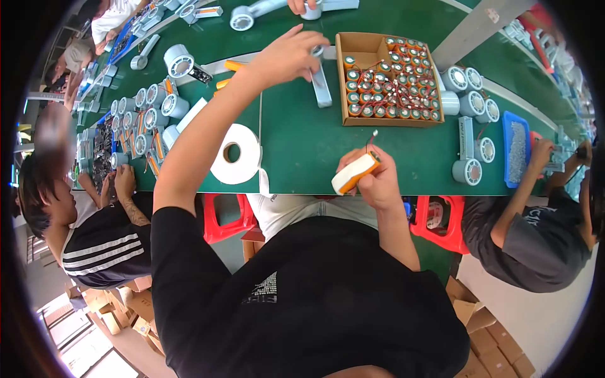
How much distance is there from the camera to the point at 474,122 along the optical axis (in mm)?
339

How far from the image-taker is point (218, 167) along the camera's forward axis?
0.389m

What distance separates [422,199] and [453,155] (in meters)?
0.687

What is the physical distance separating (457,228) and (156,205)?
3.248 feet

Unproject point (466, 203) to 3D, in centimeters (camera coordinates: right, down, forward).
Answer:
(60.3, 4.5, 55.9)

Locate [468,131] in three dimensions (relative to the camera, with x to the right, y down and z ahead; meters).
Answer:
(0.360, -0.136, 0.313)

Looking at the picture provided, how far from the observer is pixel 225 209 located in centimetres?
126.1

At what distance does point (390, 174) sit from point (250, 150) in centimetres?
27.1

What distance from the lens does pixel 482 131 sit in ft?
0.904

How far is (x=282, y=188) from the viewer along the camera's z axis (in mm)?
403

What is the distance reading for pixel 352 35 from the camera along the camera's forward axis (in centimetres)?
28.1

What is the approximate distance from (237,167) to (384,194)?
0.296 metres

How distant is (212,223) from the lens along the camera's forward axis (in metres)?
0.815

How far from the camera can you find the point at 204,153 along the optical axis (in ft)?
0.840

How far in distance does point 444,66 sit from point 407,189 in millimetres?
306

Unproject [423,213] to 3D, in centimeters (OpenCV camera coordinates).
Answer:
(63.0, 12.4, 93.4)

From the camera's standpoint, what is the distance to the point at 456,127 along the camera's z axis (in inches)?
13.20
